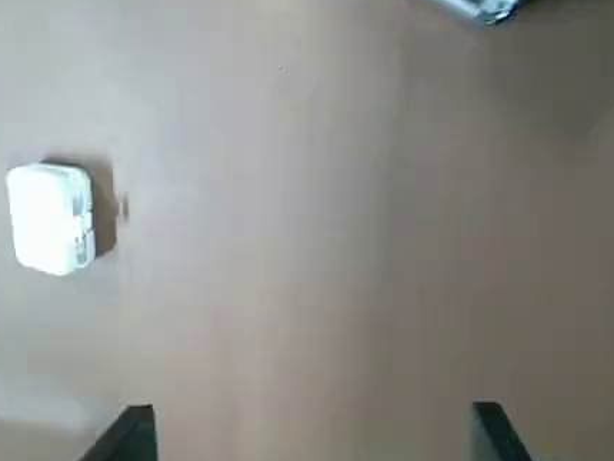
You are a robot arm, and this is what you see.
Of the spot at pixel column 277, row 54 and the spot at pixel column 80, row 227, the lower depth value goes to the spot at pixel column 277, row 54.
From the box near column 52, row 219 to the spot at pixel column 586, row 254 it is 0.527 meters.
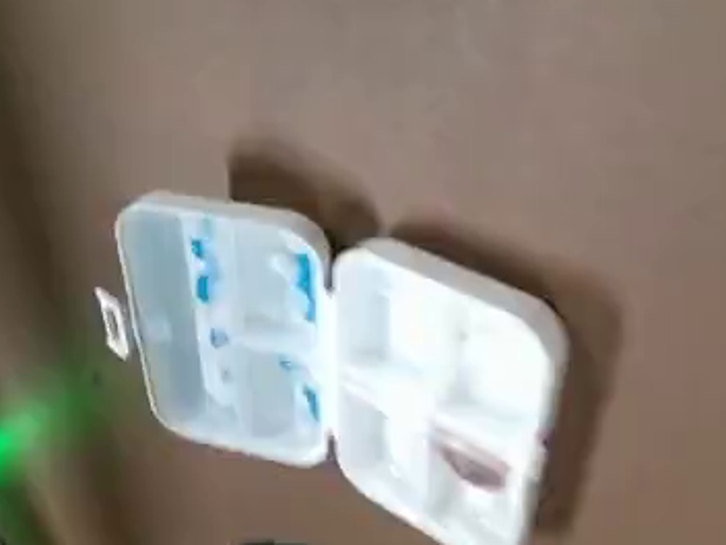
Of the spot at pixel column 188, row 329 and the spot at pixel column 46, row 137, the lower depth value goes to the spot at pixel column 188, row 329.
From the spot at pixel column 188, row 329 to the box near column 337, row 378 it is 0.063 meters.
